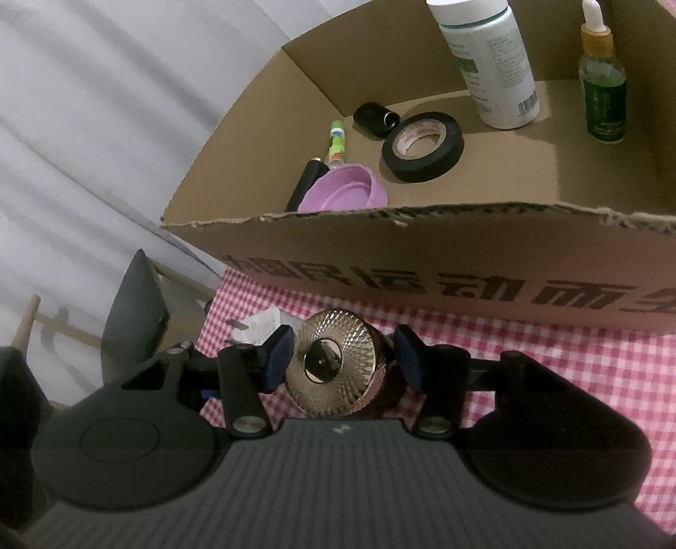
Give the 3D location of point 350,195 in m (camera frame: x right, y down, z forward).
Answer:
(0.006, -0.053, 0.254)

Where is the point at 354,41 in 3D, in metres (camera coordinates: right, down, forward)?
(0.010, -0.197, 0.235)

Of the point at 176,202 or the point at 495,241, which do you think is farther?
the point at 176,202

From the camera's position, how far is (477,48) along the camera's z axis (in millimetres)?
147

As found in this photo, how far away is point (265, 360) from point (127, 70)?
3.888 feet

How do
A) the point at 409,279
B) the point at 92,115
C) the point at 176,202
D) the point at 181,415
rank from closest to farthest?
the point at 181,415
the point at 409,279
the point at 176,202
the point at 92,115

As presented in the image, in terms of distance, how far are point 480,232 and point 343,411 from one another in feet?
0.30

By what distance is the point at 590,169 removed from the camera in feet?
0.48

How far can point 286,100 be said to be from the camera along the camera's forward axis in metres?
0.27

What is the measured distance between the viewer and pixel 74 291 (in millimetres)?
742

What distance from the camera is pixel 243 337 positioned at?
188mm

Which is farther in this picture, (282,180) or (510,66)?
(282,180)

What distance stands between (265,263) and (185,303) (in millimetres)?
639

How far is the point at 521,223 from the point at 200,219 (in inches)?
8.43

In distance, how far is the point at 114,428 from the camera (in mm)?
45

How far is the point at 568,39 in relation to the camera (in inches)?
5.81

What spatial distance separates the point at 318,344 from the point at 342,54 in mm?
258

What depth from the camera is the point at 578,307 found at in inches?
3.81

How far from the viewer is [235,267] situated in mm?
230

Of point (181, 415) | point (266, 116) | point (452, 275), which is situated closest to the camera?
point (181, 415)

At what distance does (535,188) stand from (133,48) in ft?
4.08

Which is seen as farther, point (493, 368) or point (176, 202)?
point (176, 202)

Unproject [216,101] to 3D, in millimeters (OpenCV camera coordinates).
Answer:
(-484, -608, 1031)
